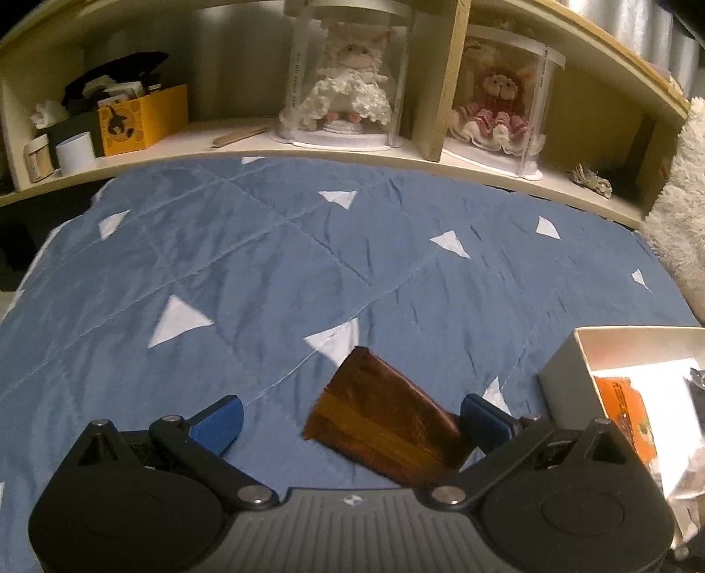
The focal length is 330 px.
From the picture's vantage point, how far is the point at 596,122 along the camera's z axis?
1.656 feet

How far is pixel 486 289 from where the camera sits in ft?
0.81

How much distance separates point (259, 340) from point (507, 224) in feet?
0.94

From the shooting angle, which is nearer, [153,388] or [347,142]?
[153,388]

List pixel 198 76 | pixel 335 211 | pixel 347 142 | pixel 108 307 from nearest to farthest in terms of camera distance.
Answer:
pixel 108 307
pixel 335 211
pixel 347 142
pixel 198 76

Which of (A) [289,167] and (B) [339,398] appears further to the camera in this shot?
(A) [289,167]

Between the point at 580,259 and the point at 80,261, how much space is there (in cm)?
50.1

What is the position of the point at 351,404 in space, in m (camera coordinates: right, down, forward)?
(0.000, 0.036, 0.141)

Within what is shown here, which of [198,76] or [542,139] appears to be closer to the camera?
[542,139]

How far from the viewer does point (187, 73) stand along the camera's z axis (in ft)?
1.51

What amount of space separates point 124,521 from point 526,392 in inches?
8.63

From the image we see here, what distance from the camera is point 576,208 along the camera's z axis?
420 mm

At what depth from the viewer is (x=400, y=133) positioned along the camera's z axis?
0.43 meters

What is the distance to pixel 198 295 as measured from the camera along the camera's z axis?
0.20 meters

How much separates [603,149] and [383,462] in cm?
88.1

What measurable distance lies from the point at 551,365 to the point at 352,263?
158mm

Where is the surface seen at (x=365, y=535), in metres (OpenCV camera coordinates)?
(0.002, 0.038, 0.049)

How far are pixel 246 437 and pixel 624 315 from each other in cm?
36.2

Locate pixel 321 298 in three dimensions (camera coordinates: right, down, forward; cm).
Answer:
(-2.0, -1.5, 21.2)

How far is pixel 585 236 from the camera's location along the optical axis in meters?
0.34

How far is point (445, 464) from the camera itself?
125mm

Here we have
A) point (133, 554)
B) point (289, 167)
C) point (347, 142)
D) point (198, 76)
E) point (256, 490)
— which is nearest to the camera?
point (133, 554)

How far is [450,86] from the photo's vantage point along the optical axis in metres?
0.31
